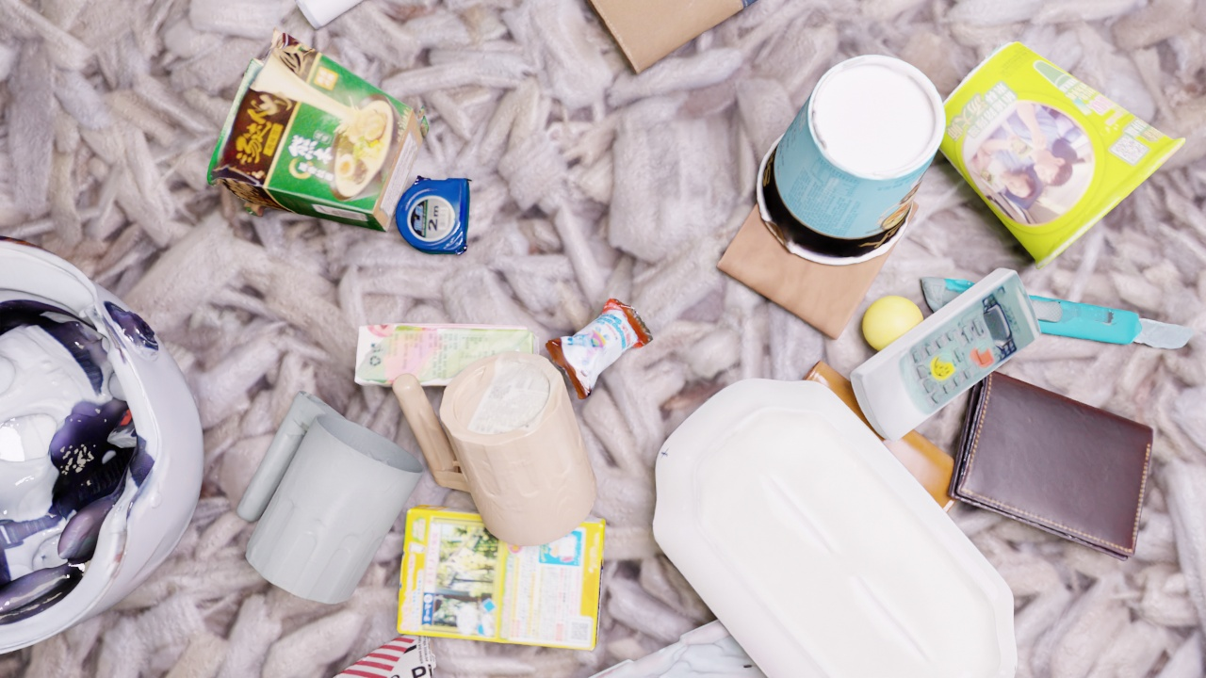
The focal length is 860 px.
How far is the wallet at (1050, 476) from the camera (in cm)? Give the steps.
Opposite edges: (960, 434), (1142, 500)
Actual span ~ 13.0 cm
Span in pixels = sqrt((1142 - 960)**2 + (500 - 434)**2) = 194 px
Depth = focal length * actual span / span in pixels = 860 * 13.0 / 194 = 57.6 cm
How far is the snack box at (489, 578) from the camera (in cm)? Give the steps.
Opposite edges: (400, 569), (599, 584)
Actual span ~ 14.0 cm
Span in pixels = sqrt((599 - 400)**2 + (584 - 569)**2) = 200 px
Depth = focal length * actual span / span in pixels = 860 * 14.0 / 200 = 60.2 cm
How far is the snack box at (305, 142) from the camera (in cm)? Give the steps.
Opposite edges: (231, 107), (406, 180)
Actual span ~ 13.3 cm
Span in pixels = sqrt((406 - 231)**2 + (180 - 107)**2) = 190 px
Depth = focal length * actual span / span in pixels = 860 * 13.3 / 190 = 60.2 cm
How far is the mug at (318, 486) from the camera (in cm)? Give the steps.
Opposite edges: (364, 427), (273, 584)
Actual span ~ 12.7 cm
Span in pixels = sqrt((364 - 273)**2 + (584 - 427)**2) = 181 px
Depth = focal length * actual span / span in pixels = 860 * 12.7 / 181 = 60.3 cm
